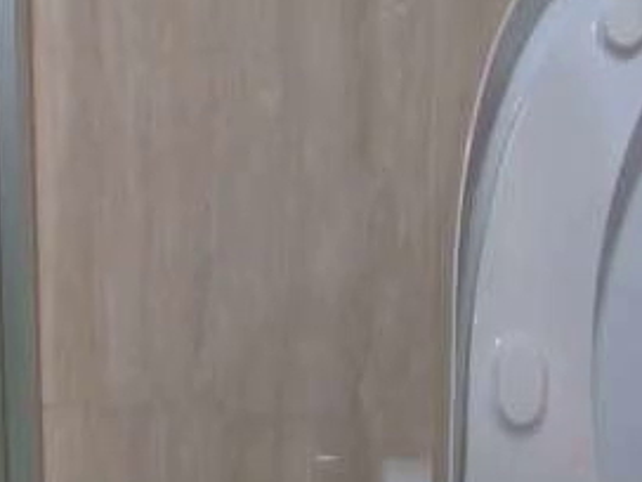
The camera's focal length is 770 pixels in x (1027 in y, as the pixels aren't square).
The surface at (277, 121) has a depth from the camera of 84.1 cm.
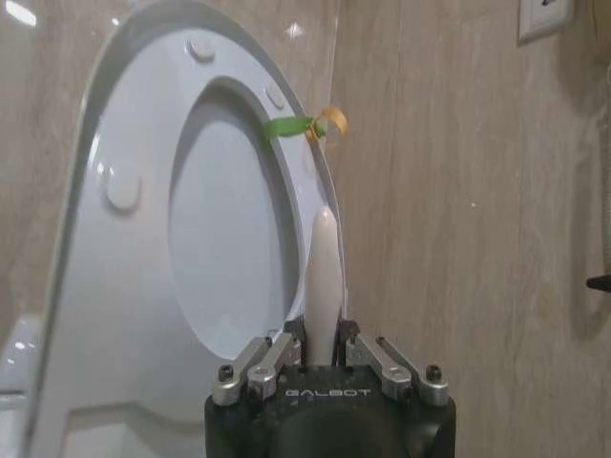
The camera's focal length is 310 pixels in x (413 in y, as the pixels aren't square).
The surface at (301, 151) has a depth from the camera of 54.8 cm.
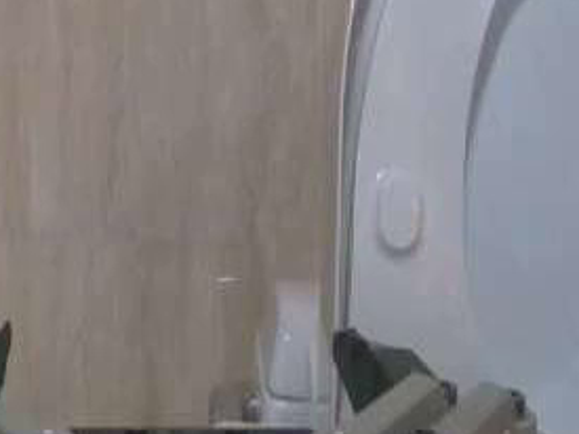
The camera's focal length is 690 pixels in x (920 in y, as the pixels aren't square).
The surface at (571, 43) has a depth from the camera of 61.2 cm.
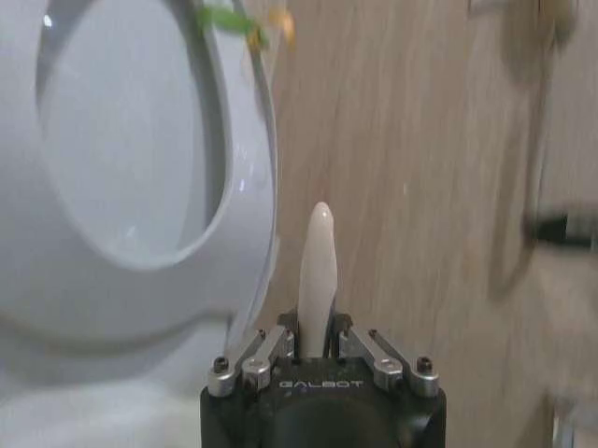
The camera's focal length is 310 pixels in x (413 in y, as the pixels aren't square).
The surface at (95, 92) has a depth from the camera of 33.8 cm.
